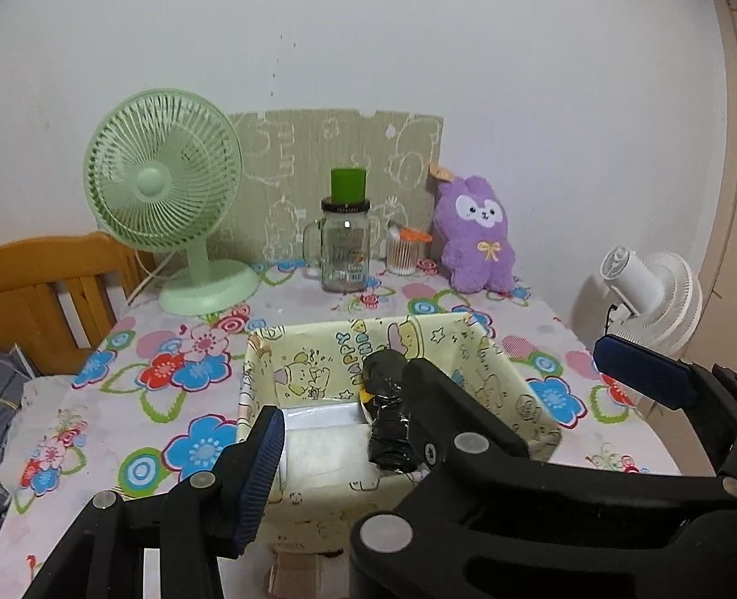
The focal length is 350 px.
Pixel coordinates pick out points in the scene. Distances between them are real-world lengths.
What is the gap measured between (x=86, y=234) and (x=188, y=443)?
554mm

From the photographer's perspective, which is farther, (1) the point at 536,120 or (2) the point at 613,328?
(2) the point at 613,328

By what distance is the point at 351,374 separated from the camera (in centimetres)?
29.3

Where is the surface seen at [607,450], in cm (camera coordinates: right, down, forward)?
(25.0, 14.9, 26.7)

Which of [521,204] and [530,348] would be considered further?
[521,204]

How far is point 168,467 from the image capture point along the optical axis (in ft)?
0.782

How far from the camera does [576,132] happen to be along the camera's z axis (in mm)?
585

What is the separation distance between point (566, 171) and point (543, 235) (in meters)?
0.159

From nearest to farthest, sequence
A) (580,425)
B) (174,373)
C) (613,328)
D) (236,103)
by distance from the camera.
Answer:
(580,425)
(174,373)
(236,103)
(613,328)

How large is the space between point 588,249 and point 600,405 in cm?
54.8

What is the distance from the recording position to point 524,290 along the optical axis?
0.577m

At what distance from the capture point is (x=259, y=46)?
0.443m

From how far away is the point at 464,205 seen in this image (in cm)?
55.4

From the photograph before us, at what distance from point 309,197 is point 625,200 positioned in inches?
30.47

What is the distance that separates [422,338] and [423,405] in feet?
0.697

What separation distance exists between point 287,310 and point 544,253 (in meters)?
0.582

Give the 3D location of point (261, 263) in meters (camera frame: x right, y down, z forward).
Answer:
(-0.198, -0.068, 0.619)

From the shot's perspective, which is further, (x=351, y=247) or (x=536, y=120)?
(x=536, y=120)

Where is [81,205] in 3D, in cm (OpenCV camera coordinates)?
(-56.6, -20.5, 49.3)

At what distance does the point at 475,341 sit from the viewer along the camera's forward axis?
0.925 ft

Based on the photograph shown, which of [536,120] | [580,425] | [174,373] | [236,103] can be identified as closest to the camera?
[580,425]

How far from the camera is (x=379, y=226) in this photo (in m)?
0.638

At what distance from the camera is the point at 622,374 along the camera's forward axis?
12.1 cm
